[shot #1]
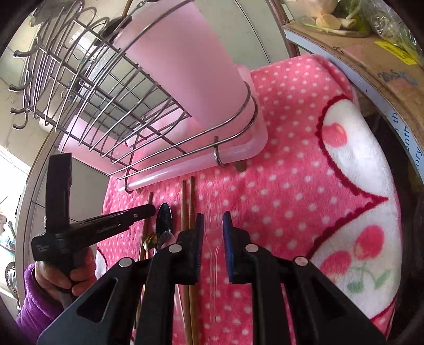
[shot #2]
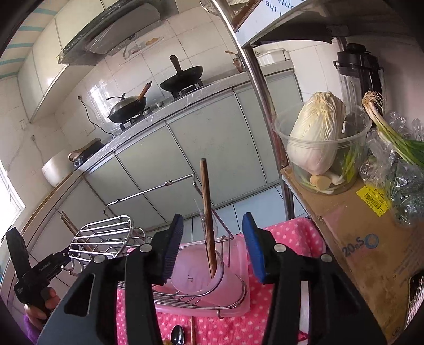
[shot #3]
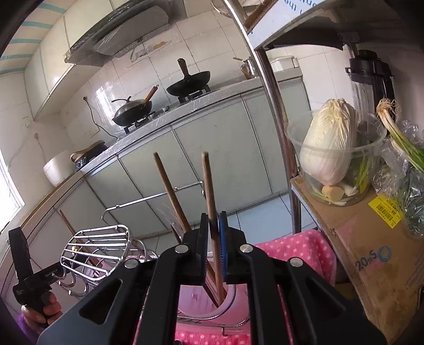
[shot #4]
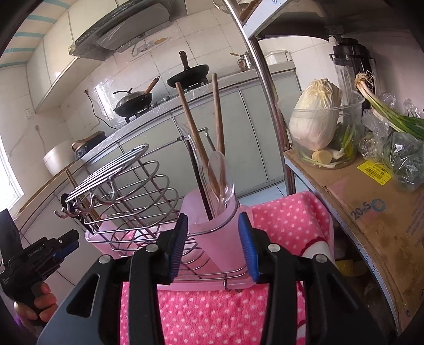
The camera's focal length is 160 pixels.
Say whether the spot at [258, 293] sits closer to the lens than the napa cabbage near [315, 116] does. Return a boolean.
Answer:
True
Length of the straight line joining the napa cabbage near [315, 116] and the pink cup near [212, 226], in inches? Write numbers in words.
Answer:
Twelve inches.
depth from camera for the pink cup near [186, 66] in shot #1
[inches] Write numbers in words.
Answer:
Three inches.
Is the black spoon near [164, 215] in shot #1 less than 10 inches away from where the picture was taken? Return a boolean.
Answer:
True
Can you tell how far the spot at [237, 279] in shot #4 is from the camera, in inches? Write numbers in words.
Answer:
Eight inches.
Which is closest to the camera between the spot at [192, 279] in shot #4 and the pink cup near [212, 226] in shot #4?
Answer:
The pink cup near [212, 226] in shot #4.
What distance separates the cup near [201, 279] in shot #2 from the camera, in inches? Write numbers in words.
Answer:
Six inches.
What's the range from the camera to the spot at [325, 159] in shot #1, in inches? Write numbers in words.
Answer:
Five inches.
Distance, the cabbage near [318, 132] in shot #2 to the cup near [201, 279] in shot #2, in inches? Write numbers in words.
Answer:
Twelve inches.
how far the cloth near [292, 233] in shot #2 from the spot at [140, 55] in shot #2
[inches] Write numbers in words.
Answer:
Sixty-one inches.
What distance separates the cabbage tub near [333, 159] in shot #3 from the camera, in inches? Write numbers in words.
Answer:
Nine inches.
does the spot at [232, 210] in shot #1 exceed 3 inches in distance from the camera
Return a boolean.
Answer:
True
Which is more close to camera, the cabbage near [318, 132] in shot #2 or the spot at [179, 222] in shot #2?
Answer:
The spot at [179, 222] in shot #2.
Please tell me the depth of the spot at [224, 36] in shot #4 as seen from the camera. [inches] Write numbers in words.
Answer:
Forty inches.
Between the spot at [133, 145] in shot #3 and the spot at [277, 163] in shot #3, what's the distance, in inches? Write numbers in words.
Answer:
Thirty-four inches.
